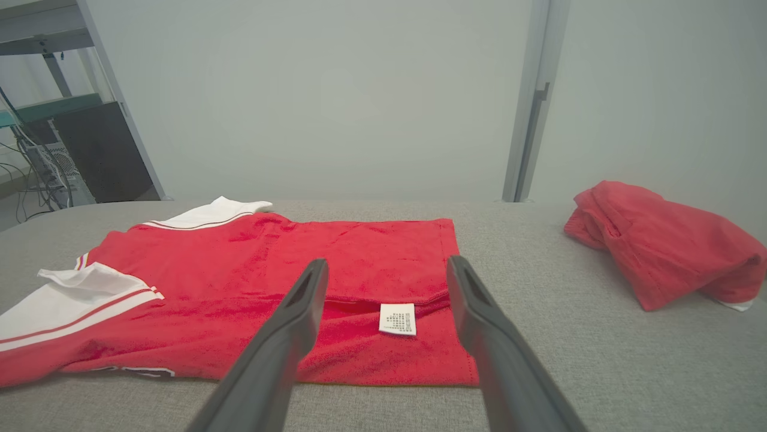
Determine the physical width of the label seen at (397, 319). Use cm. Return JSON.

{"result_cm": 2.6}

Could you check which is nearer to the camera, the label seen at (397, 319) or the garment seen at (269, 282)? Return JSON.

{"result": "label"}

